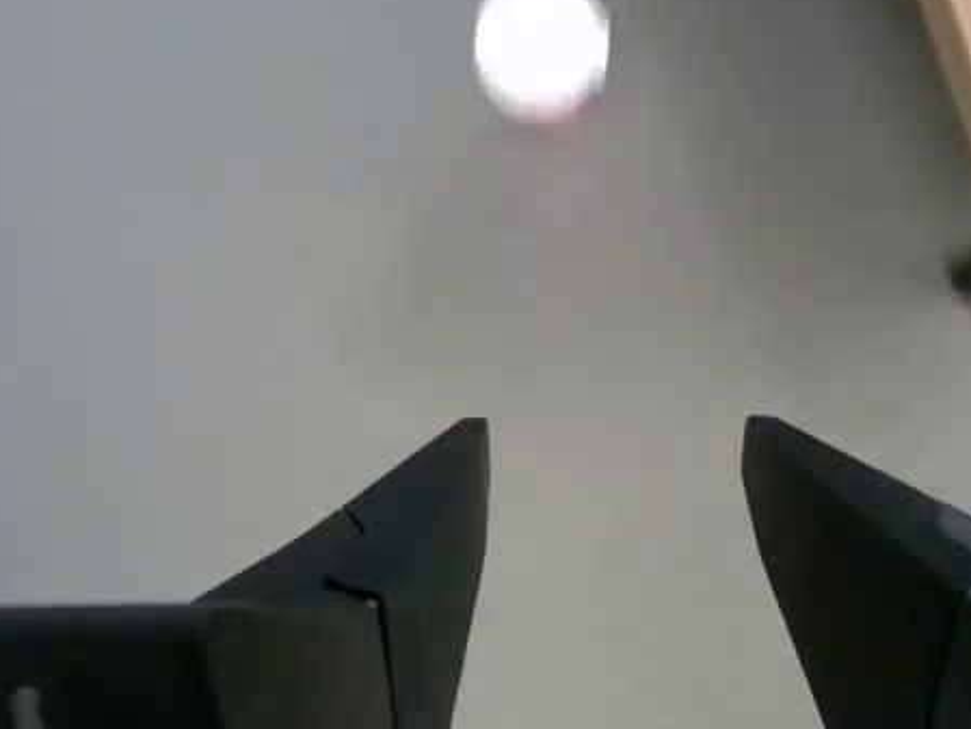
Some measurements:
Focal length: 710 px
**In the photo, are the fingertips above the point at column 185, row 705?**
Yep.

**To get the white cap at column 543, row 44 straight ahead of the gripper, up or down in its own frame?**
up

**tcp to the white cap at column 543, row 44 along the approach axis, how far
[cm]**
6

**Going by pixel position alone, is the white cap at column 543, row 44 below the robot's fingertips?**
Nope.

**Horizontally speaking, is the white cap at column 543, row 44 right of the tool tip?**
Nope.

